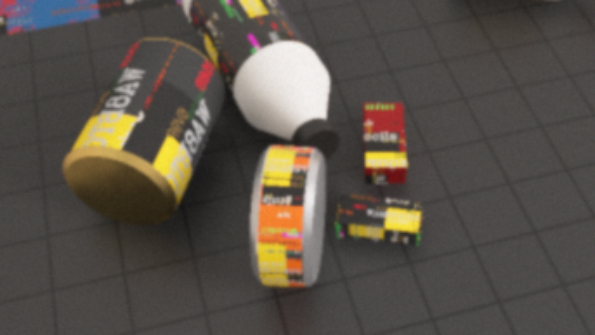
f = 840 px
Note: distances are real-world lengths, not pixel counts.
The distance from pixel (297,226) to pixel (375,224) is 8.5 cm.
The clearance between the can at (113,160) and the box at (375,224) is 9.9 cm.
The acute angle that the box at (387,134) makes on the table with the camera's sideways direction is 88 deg.
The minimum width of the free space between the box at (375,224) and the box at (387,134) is 2.3 cm.
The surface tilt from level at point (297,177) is 6 deg.
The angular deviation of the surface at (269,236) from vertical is 36 deg.
